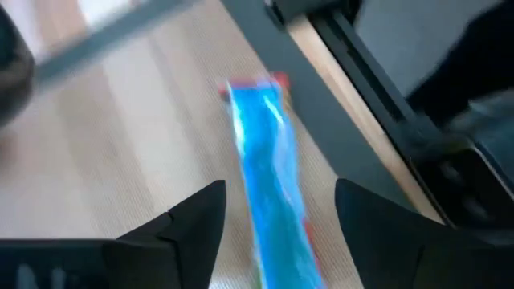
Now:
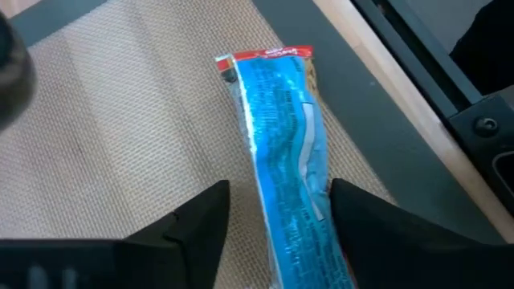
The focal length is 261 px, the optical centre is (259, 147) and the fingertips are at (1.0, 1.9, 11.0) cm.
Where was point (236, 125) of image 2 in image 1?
[231, 135]
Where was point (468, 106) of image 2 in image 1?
[404, 120]
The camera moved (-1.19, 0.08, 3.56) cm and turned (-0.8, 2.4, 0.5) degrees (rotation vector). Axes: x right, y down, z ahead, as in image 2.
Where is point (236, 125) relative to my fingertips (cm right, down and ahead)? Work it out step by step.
In image 1: (231, 135)
Lens distortion: small
With the camera's turn undone = (231, 135) rotated by (0.8, -2.4, -0.5) degrees = (220, 132)
Shift in x = 220 − 236 = -16 px
Pixels from centre = 220 − 259 = -39 px
Depth = (focal length × move right − pixels from centre × move ahead) / shift = (261 × (-1.19) − (-39) × 3.56) / (-16) = (-310.59 − (-138.84)) / (-16) = -171.75 / (-16) = 10.7 cm
Right of the camera = (x − centre x) × depth / focal length = (236 − 259) × 10.7 / 261 = -0.9 cm
Down from the camera = (y − centre y) × depth / focal length = (125 − 147) × 10.7 / 261 = -0.9 cm
Offset = (right, down, depth) − fingertips = (-0.9, -0.9, 10.7) − (1.0, 1.9, 11.0) = (-1.9, -2.8, -0.3) cm
If I closed now, would that point be between the fingertips? no
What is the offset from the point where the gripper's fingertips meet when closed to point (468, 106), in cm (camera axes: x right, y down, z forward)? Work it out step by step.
In image 1: (404, 120)
Lens distortion: small
With the camera's turn undone = (404, 120) rotated by (0.8, -2.4, -0.5) degrees = (390, 116)
Shift in x = 390 − 468 = -78 px
Pixels from centre = 390 − 259 = 131 px
Depth = (focal length × move right − pixels from centre × move ahead) / shift = (261 × (-1.19) − 131 × 3.56) / (-78) = (-310.59 − 466.36) / (-78) = -776.95 / (-78) = 10.0 cm
Right of the camera = (x − centre x) × depth / focal length = (468 − 259) × 10.0 / 261 = 8.0 cm
Down from the camera = (y − centre y) × depth / focal length = (106 − 147) × 10.0 / 261 = -1.6 cm
Offset = (right, down, depth) − fingertips = (8.0, -1.6, 10.0) − (1.0, 1.9, 11.0) = (7.0, -3.5, -1.0) cm
If I closed now, would that point be between the fingertips? no
